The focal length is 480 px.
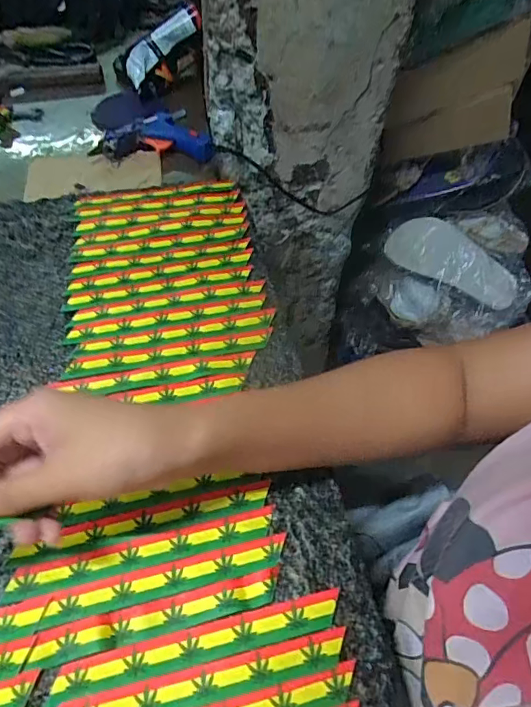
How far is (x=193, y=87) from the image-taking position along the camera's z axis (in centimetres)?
68.1

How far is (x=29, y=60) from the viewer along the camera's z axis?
0.738 meters

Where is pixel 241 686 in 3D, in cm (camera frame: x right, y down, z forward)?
(-1.4, 19.1, 27.0)

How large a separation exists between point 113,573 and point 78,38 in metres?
0.818

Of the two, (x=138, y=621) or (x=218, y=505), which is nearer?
(x=138, y=621)

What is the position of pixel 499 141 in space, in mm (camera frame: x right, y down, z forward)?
(363, -329, 792)

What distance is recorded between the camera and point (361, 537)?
17.29 inches

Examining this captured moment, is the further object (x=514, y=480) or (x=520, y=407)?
(x=520, y=407)

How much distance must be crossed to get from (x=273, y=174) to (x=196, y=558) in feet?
1.587

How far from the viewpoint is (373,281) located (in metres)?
0.830

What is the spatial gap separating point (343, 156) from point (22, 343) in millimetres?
448

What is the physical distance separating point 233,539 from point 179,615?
57mm

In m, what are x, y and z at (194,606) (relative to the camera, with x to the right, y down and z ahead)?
(-0.044, 0.157, 0.292)

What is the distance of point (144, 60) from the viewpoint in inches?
25.31

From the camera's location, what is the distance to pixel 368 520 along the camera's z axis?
0.451 metres

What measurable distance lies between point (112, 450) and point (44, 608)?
0.136 m

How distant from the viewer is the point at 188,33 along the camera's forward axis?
0.640 metres

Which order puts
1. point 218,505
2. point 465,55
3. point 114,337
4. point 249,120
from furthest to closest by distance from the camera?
point 465,55, point 249,120, point 114,337, point 218,505

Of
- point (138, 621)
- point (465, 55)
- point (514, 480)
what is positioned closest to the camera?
point (514, 480)

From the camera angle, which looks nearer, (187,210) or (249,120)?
(187,210)

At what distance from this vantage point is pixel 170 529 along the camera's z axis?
0.319 metres

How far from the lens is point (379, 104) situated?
584mm

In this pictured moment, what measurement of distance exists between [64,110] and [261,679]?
70.0cm
